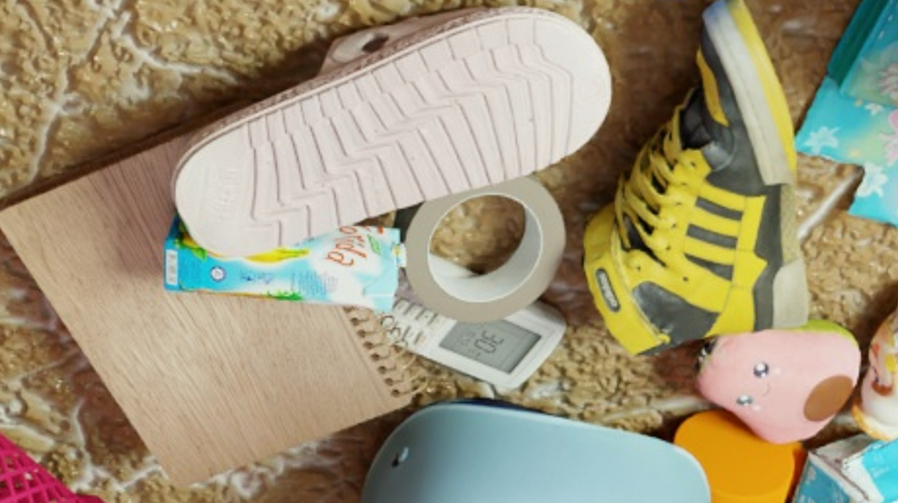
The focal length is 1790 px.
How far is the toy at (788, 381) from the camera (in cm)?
110.9
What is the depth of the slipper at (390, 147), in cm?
94.4
